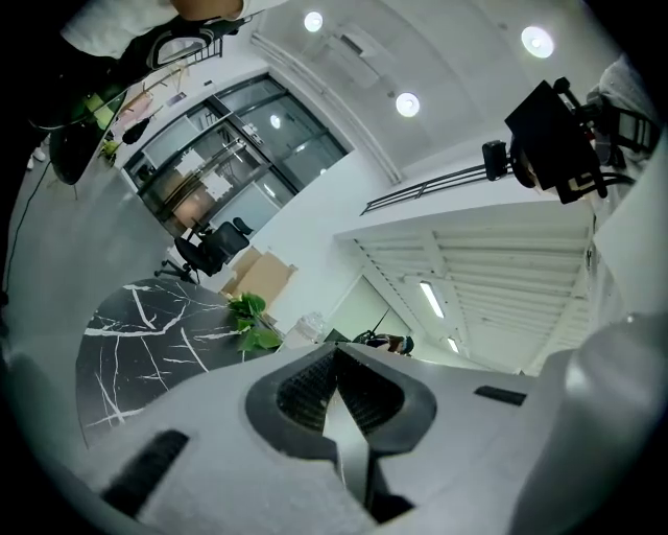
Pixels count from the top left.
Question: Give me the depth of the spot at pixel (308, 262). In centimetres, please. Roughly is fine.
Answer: Roughly 324 cm.

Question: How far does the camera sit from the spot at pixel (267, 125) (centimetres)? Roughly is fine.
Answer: 278 cm, roughly.

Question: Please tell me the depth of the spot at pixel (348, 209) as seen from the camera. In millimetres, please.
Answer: Roughly 3525 mm from the viewpoint.

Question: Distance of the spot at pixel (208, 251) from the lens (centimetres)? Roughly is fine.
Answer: The spot at pixel (208, 251) sits about 166 cm away.

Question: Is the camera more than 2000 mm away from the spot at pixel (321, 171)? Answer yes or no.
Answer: Yes

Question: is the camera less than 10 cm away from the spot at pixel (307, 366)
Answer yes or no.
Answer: Yes

